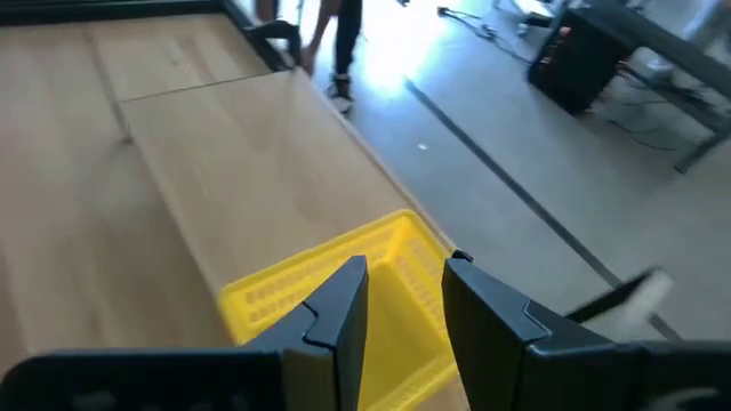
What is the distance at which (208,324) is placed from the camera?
0.973ft

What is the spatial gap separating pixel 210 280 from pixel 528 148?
211.0 centimetres

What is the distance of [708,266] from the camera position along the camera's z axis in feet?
6.006

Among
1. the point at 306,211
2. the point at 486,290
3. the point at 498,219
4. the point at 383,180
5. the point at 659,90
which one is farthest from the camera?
the point at 659,90

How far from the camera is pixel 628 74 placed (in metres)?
2.863

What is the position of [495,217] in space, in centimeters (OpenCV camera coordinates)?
(54.7, 4.6, 167.1)

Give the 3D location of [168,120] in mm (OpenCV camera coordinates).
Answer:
(-207, -87, 371)

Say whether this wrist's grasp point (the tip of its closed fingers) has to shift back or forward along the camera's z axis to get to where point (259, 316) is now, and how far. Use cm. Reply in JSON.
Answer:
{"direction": "forward", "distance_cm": 13.2}

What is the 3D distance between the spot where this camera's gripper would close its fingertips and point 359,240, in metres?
0.156

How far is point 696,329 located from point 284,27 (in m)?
1.952

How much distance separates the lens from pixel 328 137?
0.413 metres

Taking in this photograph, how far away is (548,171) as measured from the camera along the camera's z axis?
2.001 meters

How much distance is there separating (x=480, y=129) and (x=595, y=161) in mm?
735

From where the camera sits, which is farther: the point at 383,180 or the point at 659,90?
the point at 659,90

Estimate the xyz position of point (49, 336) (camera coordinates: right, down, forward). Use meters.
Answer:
(-0.233, 0.093, 0.264)

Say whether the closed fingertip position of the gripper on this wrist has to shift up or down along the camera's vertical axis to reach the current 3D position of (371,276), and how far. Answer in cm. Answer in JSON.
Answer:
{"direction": "down", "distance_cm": 4.0}

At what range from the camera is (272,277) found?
0.750ft

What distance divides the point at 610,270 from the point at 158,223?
71.98 inches

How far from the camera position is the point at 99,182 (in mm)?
349

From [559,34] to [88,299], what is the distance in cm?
288.6

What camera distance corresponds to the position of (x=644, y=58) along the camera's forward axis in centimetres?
274.9

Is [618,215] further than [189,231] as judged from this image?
Yes

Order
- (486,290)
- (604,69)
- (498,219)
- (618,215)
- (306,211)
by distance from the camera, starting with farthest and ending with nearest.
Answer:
(604,69) > (618,215) > (498,219) > (306,211) > (486,290)

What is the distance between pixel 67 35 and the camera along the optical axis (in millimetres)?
464

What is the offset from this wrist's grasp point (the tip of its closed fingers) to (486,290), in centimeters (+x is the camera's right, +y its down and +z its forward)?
(1.4, 0.0, -2.8)

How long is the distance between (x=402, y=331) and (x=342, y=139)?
22.2 centimetres

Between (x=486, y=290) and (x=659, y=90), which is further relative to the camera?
(x=659, y=90)
